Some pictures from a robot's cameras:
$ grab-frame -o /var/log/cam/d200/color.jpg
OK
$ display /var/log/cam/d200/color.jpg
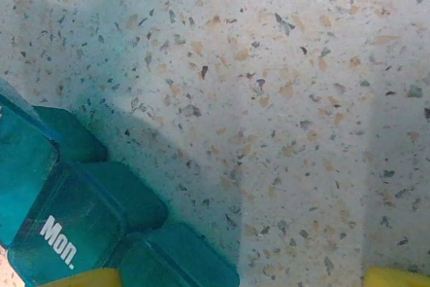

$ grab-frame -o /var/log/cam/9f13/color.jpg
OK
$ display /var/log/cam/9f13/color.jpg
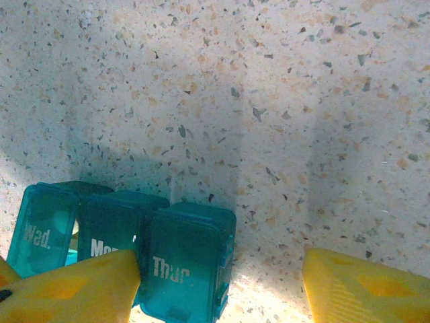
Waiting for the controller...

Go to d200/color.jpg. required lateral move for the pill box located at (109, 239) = left
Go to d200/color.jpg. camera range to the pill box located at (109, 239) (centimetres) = 9.8
